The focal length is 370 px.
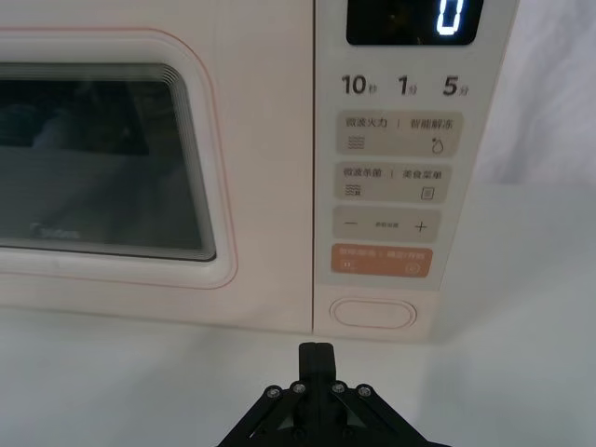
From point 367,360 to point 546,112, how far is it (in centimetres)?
44.9

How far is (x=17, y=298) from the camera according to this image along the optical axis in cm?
29.2

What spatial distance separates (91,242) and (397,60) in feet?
0.742

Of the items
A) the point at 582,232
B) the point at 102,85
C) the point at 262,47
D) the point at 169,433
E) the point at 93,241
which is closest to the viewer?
the point at 262,47

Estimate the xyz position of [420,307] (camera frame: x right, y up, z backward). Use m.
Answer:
(0.079, -0.052, -0.241)

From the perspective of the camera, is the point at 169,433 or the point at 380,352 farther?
the point at 380,352

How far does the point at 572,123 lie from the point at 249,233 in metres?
0.516

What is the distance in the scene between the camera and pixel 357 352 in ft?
0.890

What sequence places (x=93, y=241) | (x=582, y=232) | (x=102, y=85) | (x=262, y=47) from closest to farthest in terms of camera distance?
1. (x=262, y=47)
2. (x=102, y=85)
3. (x=93, y=241)
4. (x=582, y=232)

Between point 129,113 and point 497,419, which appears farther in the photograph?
point 497,419

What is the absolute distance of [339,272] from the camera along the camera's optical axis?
0.757 ft

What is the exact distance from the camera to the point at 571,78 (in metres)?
0.472

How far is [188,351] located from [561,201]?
18.09 inches

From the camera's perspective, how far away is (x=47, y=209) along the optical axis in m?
0.241

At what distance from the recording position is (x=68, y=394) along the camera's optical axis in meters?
0.248

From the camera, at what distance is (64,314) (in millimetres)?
309

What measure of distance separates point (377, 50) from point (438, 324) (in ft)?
0.718

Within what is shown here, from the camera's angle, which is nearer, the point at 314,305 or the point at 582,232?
the point at 314,305

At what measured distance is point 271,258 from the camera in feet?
0.763

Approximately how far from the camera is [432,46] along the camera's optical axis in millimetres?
153

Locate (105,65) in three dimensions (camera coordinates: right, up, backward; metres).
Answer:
(-0.095, 0.080, -0.178)

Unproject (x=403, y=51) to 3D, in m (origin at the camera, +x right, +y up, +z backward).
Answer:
(0.044, 0.076, -0.156)

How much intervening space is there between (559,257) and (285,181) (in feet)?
1.027
